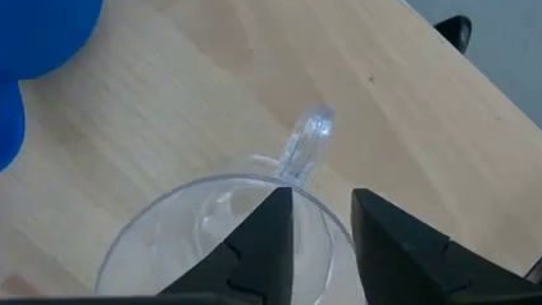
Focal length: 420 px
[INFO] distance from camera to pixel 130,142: 19.4 centimeters
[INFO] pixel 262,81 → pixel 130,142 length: 6.7 centimeters
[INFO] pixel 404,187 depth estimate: 19.7 centimeters
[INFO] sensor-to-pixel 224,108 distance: 19.3 centimeters
